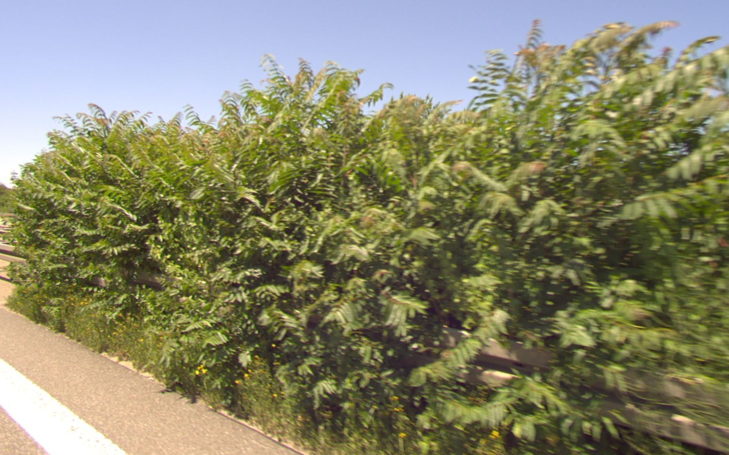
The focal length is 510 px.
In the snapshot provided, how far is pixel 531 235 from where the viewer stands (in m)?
2.98

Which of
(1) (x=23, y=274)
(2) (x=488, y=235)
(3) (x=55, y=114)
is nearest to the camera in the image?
(2) (x=488, y=235)

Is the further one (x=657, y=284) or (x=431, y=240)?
(x=431, y=240)

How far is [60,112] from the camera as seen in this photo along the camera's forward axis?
259 inches

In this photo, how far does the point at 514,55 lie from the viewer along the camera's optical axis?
330 cm

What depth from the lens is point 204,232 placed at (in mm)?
5077

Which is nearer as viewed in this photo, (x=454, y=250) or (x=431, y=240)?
(x=454, y=250)

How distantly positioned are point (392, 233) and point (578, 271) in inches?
40.5

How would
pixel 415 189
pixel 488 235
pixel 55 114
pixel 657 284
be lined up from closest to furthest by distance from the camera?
pixel 657 284 < pixel 488 235 < pixel 415 189 < pixel 55 114

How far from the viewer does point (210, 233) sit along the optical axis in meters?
5.21

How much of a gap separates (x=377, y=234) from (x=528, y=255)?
2.87 feet

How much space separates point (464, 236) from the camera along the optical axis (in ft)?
8.66

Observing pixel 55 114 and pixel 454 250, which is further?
pixel 55 114

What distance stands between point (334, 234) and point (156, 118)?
15.2 ft

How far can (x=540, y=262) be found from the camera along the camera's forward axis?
2.96 m

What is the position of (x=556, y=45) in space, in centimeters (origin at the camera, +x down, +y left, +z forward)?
(-108, -117, 302)

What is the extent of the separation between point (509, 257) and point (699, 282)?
87cm

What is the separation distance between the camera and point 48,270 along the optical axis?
39.0ft

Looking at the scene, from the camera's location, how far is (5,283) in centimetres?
982

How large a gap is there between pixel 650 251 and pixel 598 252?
0.83 feet

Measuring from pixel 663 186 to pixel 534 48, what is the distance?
1.42m

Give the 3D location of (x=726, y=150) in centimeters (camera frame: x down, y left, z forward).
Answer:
(-32, -155, 213)

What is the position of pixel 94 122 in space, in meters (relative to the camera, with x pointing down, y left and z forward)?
(-1.38, 3.63, 6.92)
